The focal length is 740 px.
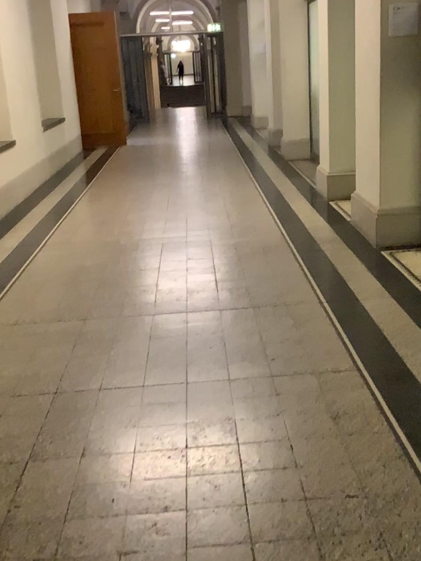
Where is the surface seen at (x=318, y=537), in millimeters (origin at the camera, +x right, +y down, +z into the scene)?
(333, 794, 2296)

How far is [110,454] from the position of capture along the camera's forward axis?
9.40 feet

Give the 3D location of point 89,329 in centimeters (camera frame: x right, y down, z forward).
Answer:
(-68, 28, 422)

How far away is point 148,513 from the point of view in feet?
8.14

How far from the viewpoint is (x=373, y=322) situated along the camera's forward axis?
406 centimetres

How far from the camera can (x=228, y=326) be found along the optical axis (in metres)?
4.14

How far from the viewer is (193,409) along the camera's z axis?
10.5 feet

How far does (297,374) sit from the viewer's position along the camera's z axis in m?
3.48

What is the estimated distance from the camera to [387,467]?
8.67 feet

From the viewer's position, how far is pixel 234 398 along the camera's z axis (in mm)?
3265

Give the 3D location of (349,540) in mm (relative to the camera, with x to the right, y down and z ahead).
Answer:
(426, 798, 2272)

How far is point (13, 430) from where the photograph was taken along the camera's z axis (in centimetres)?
310
